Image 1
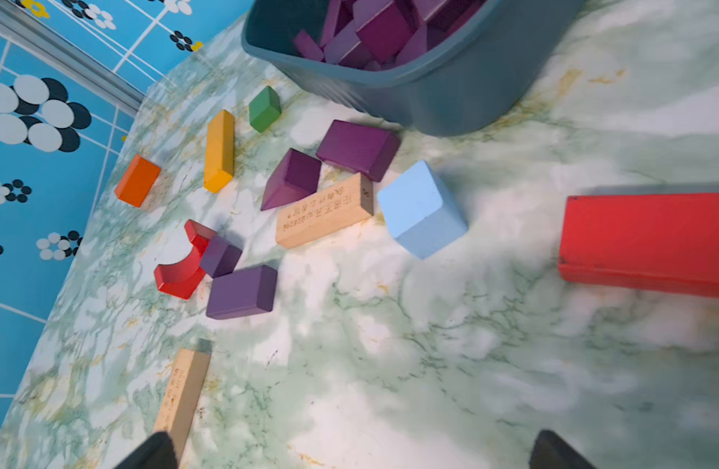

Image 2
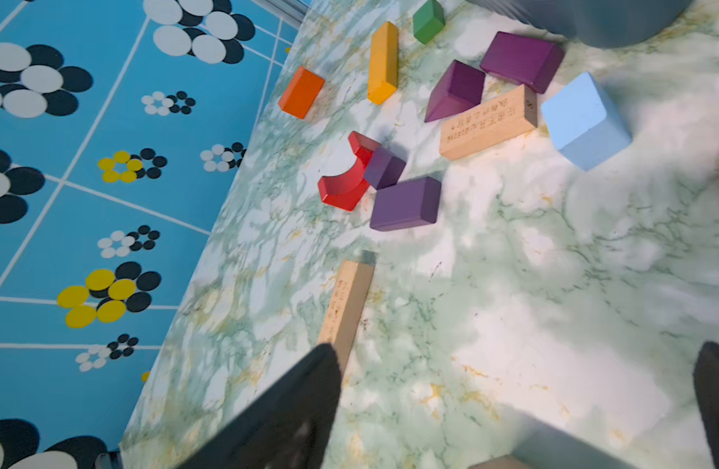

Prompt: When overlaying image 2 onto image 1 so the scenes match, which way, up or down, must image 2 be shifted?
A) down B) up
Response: A

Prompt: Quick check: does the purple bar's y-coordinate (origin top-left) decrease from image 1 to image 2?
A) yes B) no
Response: A

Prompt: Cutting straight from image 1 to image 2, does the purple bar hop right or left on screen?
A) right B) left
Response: A

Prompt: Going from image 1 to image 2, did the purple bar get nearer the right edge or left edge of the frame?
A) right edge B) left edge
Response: A

